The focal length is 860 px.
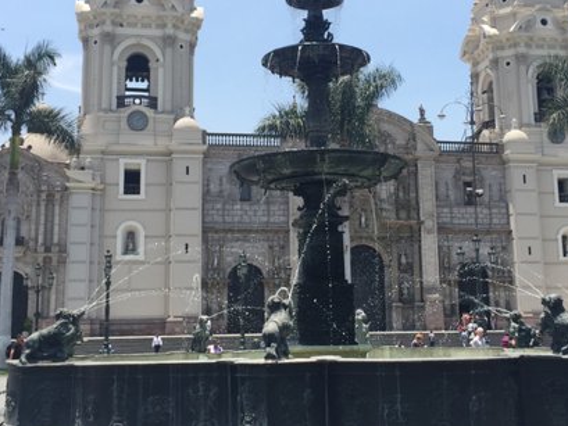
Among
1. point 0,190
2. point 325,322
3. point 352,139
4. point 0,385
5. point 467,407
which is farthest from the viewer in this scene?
point 0,190

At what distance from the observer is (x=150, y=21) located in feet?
149

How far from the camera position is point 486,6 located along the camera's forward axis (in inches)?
2081

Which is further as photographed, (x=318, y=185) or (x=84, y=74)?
(x=84, y=74)

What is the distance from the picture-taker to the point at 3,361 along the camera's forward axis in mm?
30251

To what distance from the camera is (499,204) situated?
47.9 m

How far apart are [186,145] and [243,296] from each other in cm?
827

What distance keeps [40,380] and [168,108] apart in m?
35.5

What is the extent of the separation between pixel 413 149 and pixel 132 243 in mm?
15994

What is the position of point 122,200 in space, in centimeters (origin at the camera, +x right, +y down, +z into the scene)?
(-815, -66, 4387)

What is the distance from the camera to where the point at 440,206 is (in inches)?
1869

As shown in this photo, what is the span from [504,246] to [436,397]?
39839 millimetres

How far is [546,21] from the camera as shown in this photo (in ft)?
164

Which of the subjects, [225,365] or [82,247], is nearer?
[225,365]

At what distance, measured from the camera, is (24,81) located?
30924 millimetres

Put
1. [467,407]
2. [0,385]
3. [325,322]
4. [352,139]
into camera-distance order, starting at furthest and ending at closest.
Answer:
[352,139] > [0,385] > [325,322] > [467,407]

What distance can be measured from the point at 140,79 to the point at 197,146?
5650 mm

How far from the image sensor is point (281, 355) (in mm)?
9538

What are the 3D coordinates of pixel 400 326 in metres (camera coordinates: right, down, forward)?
(6.04, 5.87, 44.61)

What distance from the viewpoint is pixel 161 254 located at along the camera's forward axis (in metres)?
43.4

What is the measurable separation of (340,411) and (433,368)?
3.67 feet

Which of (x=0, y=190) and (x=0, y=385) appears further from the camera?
(x=0, y=190)

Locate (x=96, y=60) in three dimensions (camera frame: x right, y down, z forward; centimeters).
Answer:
(-986, -805, 4512)
